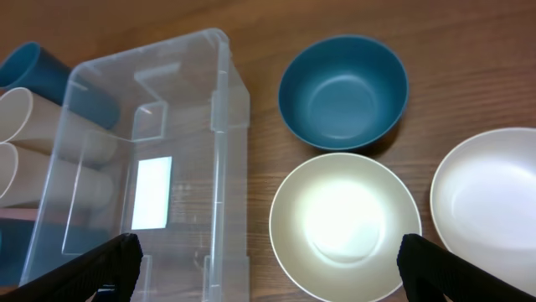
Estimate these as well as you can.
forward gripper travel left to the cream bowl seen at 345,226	0.22 metres
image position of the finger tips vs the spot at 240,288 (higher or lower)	higher
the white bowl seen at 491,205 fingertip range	0.35 metres
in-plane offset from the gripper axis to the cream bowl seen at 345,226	0.11 metres right and 0.17 metres down
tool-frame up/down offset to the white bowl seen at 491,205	0.12 metres down
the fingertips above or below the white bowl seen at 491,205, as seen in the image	below
